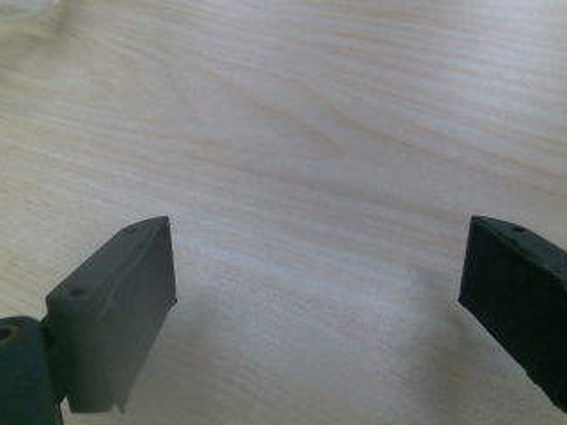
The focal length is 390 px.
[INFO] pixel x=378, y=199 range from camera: 13 cm.
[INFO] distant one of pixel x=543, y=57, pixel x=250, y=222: Pixel x=543, y=57.
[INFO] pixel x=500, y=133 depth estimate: 14 cm.
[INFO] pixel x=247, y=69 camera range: 16 cm.
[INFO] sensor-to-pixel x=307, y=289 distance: 11 cm.
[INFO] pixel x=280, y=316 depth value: 11 cm.
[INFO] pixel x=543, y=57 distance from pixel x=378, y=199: 10 cm.
